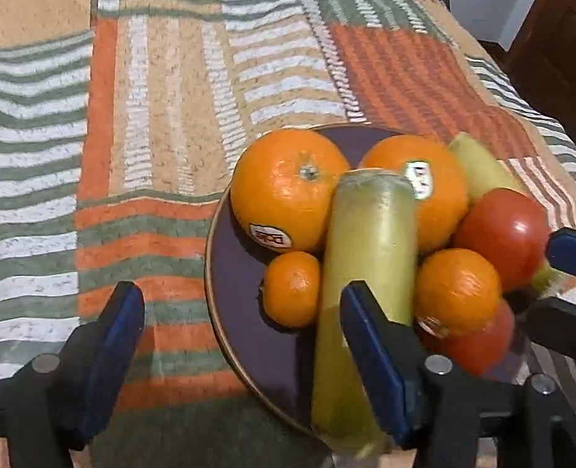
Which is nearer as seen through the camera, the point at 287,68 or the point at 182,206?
the point at 182,206

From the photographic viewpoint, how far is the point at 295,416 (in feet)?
0.498

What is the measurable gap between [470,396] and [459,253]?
8.1 centimetres

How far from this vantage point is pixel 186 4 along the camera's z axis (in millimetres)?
299

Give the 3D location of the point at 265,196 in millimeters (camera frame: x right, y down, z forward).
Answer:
(-10, -17, 170)

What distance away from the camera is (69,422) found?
6.2cm

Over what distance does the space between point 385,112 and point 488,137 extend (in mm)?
95

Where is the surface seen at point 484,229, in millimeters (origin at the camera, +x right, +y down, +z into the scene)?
(89, 0, 156)

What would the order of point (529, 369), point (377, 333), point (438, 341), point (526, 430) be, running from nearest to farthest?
point (526, 430) < point (377, 333) < point (438, 341) < point (529, 369)

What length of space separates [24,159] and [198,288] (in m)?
0.150

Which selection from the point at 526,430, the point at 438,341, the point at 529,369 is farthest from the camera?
the point at 529,369

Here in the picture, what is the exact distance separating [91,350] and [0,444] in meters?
0.117

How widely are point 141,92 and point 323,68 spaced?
14.6 cm

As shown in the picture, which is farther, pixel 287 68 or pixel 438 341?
pixel 287 68

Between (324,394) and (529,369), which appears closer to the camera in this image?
(324,394)

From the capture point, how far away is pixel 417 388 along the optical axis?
77 mm

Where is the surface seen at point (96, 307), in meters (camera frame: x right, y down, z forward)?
(-0.093, 0.039, 0.169)

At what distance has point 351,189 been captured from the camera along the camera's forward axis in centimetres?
15.2

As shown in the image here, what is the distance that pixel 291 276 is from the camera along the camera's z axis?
16.6 cm

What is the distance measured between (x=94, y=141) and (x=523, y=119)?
15.62 inches

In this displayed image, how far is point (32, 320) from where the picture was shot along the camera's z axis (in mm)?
159

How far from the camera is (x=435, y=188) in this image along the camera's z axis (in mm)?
174

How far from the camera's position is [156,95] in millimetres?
258
